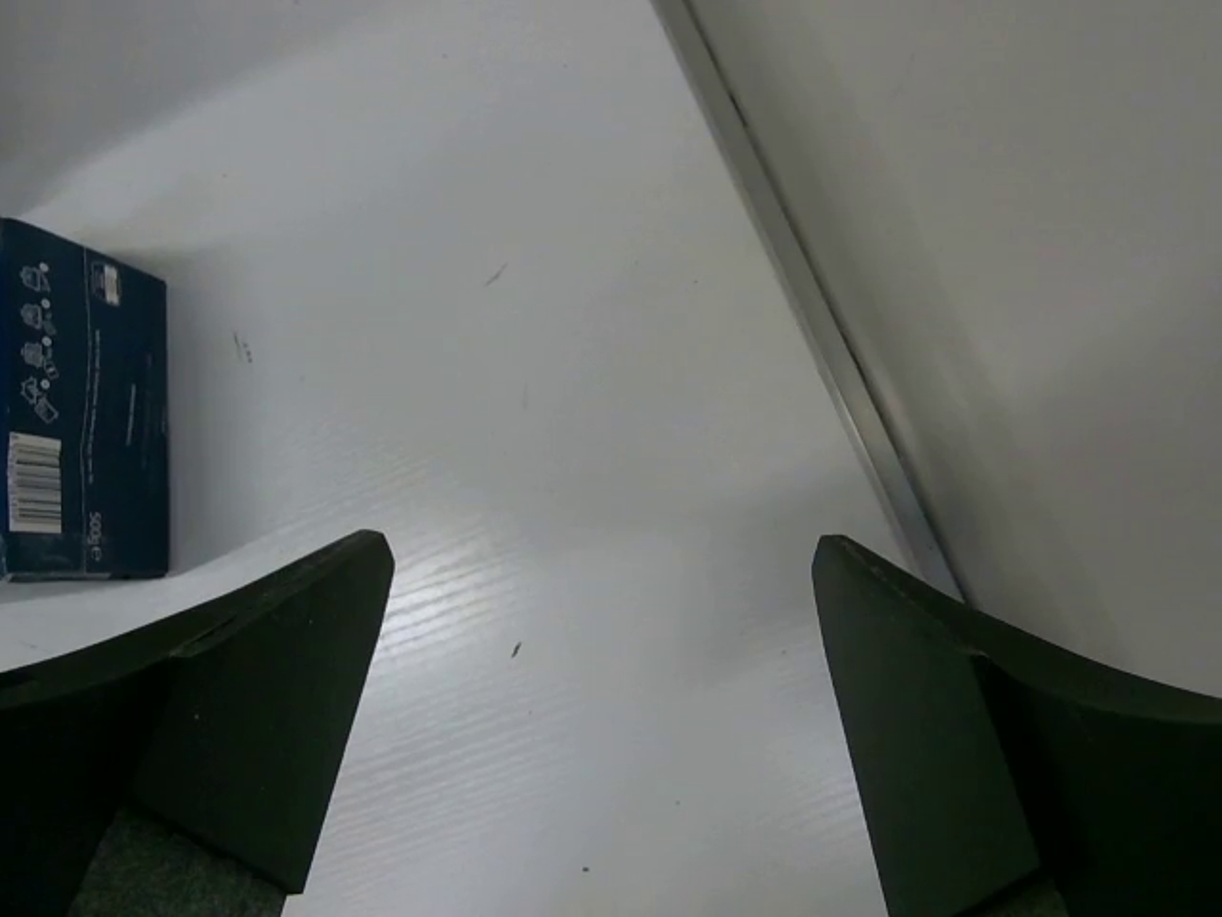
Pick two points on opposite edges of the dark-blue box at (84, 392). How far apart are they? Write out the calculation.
Physical size ~ 13.2 cm
Endpoints: (84, 249), (84, 577)
Size in pixels = 577 - 249 = 328 px
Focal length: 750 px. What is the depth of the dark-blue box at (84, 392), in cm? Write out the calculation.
Distance = focal length * physical size / size in pixels = 750 * 13.2 / 328 = 30.2 cm
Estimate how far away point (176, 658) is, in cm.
8.3
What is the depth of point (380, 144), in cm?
34.8
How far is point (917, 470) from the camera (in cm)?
31.7
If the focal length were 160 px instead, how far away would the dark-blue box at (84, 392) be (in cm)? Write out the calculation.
Distance = focal length * physical size / size in pixels = 160 * 13.2 / 328 = 6.4 cm
